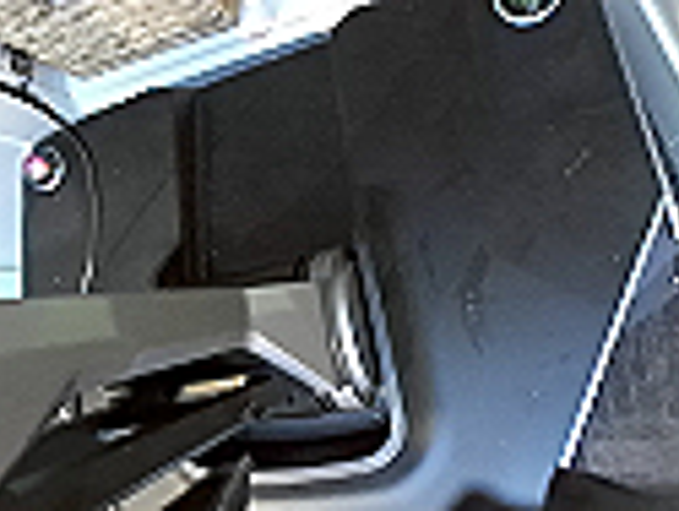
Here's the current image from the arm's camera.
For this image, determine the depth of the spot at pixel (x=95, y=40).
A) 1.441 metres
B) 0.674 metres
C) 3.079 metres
B
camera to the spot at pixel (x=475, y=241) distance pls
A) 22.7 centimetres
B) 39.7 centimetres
B
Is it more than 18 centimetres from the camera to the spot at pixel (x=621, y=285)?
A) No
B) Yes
B
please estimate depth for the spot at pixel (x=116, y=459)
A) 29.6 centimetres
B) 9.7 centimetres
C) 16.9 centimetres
C
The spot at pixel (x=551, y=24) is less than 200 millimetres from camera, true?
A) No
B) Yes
A
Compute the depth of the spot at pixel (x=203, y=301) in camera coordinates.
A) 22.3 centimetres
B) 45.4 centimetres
A
